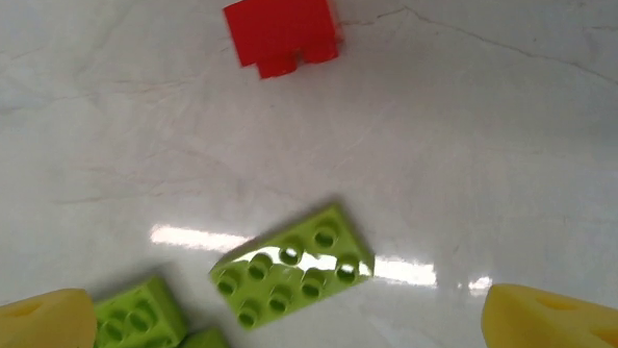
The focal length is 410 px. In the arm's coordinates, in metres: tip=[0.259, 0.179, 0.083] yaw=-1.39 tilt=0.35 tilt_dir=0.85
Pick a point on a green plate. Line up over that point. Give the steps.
Green plate: pixel (290, 268)
Where the gripper would land: (324, 214)
Offset right in the picture ≈ -0.013 m
Offset up in the picture ≈ -0.023 m
Picture right, in the arm's axes = (cos(yaw), sin(yaw)) = (cos(-1.39), sin(-1.39)) = (0.180, -0.984)
Picture up, in the arm's axes = (-sin(yaw), cos(yaw)) = (0.984, 0.180)
Move = offset right × picture right + offset up × picture up = -0.013 × (0.180, -0.984) + (-0.023) × (0.984, 0.180) = (-0.025, 0.009) m
New position = tip + move = (0.259, 0.179) + (-0.025, 0.009) = (0.234, 0.188) m
Length of the move = √((-0.025)² + 0.009²) = 0.027 m
Lined up before the move (within 0.02 m)? 0.027 ≥ 0.02, so no
